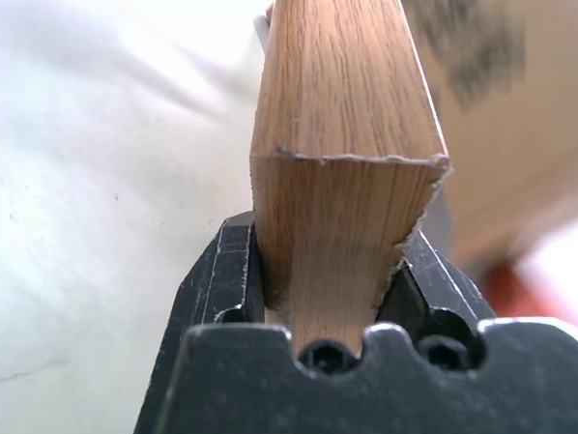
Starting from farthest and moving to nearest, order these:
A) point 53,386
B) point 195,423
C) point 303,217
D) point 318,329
point 53,386
point 318,329
point 303,217
point 195,423

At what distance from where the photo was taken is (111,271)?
0.613 ft

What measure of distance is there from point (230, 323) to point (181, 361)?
0.012 metres

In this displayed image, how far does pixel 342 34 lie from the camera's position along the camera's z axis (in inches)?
2.99

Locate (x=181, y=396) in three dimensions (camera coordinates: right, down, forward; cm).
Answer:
(-1.3, 2.2, 4.6)

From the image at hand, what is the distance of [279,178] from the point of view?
61mm

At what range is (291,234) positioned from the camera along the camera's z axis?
0.067m

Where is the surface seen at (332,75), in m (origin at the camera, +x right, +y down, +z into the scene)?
(0.008, -0.025, 0.069)

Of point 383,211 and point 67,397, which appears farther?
point 67,397

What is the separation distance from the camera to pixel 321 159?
5.7 cm

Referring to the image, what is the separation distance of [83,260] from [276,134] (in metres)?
0.158

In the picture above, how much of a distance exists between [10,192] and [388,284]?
0.600 ft

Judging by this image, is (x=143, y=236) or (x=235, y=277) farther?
(x=143, y=236)

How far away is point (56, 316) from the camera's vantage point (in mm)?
162

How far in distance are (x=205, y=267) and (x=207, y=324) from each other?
0.63 inches

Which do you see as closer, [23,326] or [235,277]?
[235,277]

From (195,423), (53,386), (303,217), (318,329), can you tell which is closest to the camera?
(195,423)

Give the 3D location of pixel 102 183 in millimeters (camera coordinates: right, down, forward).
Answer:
(-101, -18, 205)

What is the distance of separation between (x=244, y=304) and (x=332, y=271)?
0.78 inches

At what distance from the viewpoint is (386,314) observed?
7.6 centimetres

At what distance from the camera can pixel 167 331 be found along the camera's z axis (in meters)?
0.062

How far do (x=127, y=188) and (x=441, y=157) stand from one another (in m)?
0.192

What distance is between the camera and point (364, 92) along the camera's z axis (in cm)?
6.6
